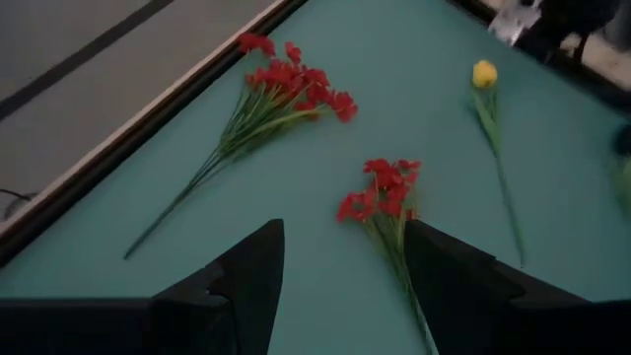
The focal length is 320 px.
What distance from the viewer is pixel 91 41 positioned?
145.8 cm

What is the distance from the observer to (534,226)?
451 mm

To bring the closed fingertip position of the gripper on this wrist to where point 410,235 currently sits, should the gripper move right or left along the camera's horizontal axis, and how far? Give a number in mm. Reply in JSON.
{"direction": "right", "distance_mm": 19}

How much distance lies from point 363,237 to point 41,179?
1.375 meters

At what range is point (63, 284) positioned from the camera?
13.69 inches

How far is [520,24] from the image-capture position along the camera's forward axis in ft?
1.860

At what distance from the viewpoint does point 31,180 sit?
1.205 metres

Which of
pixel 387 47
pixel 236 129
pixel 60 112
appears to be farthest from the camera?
pixel 60 112

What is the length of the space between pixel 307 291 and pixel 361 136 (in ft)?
0.746

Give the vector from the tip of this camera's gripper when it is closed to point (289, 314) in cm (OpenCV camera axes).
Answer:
(-4.3, 13.5, 25.8)

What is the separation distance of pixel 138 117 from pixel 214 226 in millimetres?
179

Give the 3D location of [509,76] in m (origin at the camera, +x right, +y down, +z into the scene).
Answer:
(0.330, -0.179, 0.545)

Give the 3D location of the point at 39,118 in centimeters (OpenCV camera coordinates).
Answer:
(-114.0, -25.3, 129.7)

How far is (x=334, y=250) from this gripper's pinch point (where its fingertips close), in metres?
0.300

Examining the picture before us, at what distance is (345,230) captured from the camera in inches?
16.25

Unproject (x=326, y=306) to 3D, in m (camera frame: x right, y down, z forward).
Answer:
(0.011, 0.148, 0.376)

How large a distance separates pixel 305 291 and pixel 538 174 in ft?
1.291

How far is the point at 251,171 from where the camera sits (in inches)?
16.74

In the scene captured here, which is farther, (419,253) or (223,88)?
(223,88)

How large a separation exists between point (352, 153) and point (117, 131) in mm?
312

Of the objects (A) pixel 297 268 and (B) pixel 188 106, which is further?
(B) pixel 188 106

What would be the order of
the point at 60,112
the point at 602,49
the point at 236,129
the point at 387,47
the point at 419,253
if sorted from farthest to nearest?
the point at 60,112 > the point at 602,49 > the point at 387,47 > the point at 236,129 > the point at 419,253

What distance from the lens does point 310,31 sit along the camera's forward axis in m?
0.525

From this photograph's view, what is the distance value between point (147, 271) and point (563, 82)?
713mm

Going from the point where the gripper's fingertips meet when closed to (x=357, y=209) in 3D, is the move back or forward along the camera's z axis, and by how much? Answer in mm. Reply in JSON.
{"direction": "forward", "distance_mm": 298}

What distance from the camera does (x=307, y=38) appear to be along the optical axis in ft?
1.698
